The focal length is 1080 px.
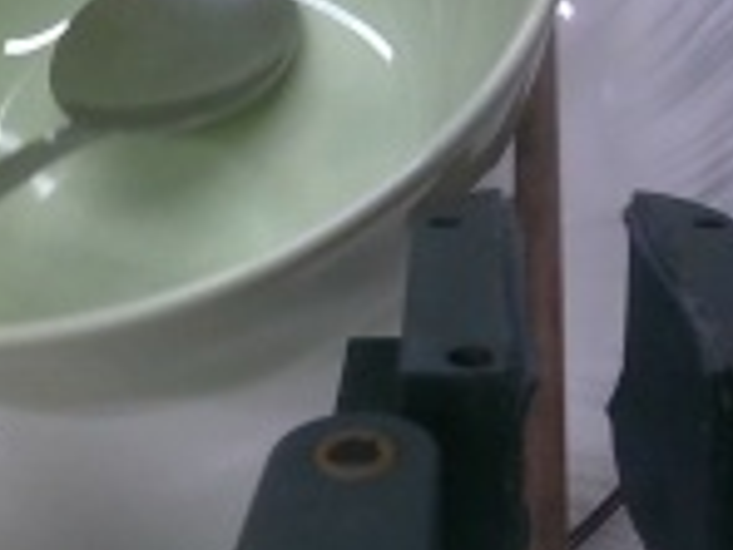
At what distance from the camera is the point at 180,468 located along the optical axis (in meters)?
0.162

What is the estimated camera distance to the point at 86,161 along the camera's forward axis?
0.178m

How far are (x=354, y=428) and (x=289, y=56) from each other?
113mm

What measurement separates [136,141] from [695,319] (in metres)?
0.120

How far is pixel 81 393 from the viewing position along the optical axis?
117mm

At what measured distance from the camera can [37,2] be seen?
7.30 inches

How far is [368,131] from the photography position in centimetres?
17.3

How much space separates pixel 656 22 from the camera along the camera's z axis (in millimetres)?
173

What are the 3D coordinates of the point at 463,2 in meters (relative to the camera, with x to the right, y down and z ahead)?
(0.014, -0.040, 0.153)

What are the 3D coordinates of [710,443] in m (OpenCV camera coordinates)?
(0.024, 0.012, 0.073)

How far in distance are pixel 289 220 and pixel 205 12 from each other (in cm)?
3.8

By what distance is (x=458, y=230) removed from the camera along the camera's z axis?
0.095m

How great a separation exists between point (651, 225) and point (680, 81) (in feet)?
0.270

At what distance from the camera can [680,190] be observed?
160 millimetres

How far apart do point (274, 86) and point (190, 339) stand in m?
0.079

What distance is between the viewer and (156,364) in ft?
0.365

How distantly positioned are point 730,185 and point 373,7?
0.215 feet

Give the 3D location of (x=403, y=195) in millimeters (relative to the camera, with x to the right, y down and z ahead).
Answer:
(3, -7, 88)
